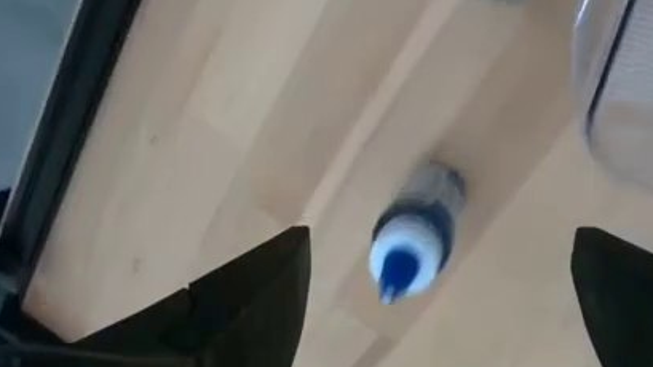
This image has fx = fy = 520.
**I'd like the distance from the camera to the blue bottle near 407,243. [centimetres] Say it as you would aloud.**
twenty centimetres

**Find the distance between point 588,11 and the camera. [centimetres] Say it as you would aloud.**
twenty-four centimetres

**How much distance separates the camera from point 644,96? [centimetres] Say it as you would aloud.**
twenty-four centimetres

**Which is further into the scene, point 31,5 or point 530,59?**
point 31,5

